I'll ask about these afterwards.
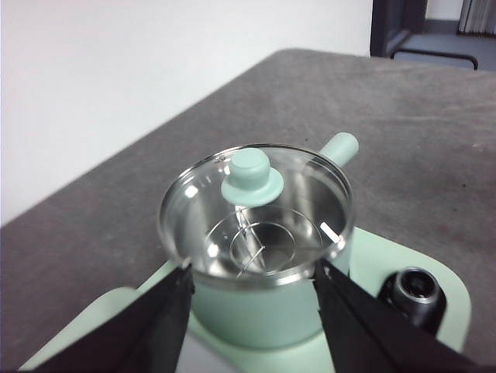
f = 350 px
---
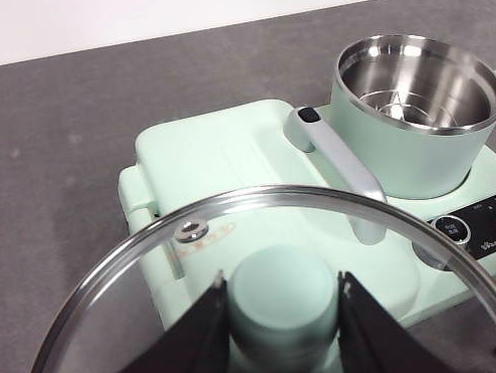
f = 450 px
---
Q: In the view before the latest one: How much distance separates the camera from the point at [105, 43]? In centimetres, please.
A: 56.1 cm
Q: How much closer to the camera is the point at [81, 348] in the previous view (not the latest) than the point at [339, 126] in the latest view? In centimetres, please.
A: 35.0 cm
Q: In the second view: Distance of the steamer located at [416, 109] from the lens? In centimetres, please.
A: 48.3 cm
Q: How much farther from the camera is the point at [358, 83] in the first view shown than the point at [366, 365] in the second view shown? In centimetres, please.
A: 65.3 cm
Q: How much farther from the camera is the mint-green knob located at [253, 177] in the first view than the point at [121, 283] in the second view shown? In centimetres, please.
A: 7.7 cm
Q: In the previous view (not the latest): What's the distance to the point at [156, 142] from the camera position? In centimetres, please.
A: 65.1 cm
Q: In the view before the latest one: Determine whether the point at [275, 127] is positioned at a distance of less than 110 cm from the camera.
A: yep
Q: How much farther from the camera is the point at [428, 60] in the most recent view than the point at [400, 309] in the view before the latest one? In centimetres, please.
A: 17.9 cm
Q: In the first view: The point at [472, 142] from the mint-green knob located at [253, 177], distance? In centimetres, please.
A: 44.4 cm
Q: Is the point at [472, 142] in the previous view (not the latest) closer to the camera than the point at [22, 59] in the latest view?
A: yep
